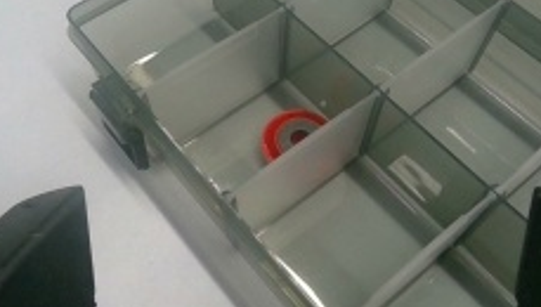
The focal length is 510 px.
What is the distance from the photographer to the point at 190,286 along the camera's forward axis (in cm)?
17.7

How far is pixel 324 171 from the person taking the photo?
187 millimetres

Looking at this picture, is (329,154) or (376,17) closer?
(329,154)

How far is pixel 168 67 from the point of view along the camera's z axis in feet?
0.736

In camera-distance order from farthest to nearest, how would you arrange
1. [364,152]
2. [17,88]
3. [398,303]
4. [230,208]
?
[17,88] > [364,152] > [398,303] > [230,208]

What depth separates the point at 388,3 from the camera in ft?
0.774

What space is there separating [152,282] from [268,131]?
0.071m

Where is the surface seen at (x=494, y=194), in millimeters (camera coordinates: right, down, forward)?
(65, 12, 151)

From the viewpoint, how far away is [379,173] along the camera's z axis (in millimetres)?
198

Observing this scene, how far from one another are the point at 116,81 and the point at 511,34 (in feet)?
0.480

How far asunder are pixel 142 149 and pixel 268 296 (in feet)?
0.227

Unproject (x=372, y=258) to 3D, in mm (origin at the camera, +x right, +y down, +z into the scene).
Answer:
(36, 38, 183)

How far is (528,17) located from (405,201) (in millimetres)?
77

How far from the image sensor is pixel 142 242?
0.609 ft

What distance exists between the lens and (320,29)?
8.37 inches

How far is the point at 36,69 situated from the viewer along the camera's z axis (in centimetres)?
22.5

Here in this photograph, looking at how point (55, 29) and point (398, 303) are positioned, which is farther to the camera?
point (55, 29)

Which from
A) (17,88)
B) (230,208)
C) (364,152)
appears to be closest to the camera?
(230,208)

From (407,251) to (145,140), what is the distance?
0.103m

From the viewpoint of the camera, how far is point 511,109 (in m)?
0.215

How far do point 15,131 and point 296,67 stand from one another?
11.8 cm

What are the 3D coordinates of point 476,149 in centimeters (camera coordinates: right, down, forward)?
(8.1, -0.1, 20.6)

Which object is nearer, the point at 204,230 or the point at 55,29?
the point at 204,230
